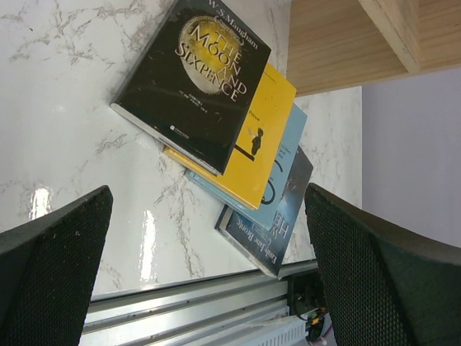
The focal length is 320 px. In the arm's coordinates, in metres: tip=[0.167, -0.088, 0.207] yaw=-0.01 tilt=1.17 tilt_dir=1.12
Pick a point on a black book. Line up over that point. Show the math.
Black book: pixel (187, 92)
Spot straight below the gripper: (50, 188)
Offset right in the picture ~ 0.137 m
Offset up in the picture ~ 0.110 m
Picture right, in the arm's axes = (cos(yaw), sin(yaw)) = (cos(-0.01), sin(-0.01)) = (1.000, -0.010)
Picture up, in the arm's axes = (-sin(yaw), cos(yaw)) = (0.010, 1.000)
Move = offset right * picture right + offset up * picture up = 0.137 * (1.000, -0.010) + 0.110 * (0.010, 1.000) = (0.138, 0.109) m
Goal = tip + move = (0.167, -0.088) + (0.138, 0.109) = (0.305, 0.021) m
Distance to move = sqrt(0.138**2 + 0.109**2) = 0.176 m
Lined up before moving (within 0.02 m)? 0.176 >= 0.02, so no
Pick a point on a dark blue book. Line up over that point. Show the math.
Dark blue book: pixel (263, 246)
Spot straight below the gripper: (50, 188)
Offset right in the picture ~ 0.300 m
Offset up in the picture ~ -0.089 m
Picture right, in the arm's axes = (cos(yaw), sin(yaw)) = (cos(-0.01), sin(-0.01)) = (1.000, -0.010)
Picture up, in the arm's axes = (-sin(yaw), cos(yaw)) = (0.010, 1.000)
Move = offset right * picture right + offset up * picture up = 0.300 * (1.000, -0.010) + (-0.089) * (0.010, 1.000) = (0.299, -0.092) m
Goal = tip + move = (0.167, -0.088) + (0.299, -0.092) = (0.466, -0.180) m
Distance to move = sqrt(0.299**2 + (-0.092)**2) = 0.313 m
Lined up before moving (within 0.02 m)? 0.313 >= 0.02, so no
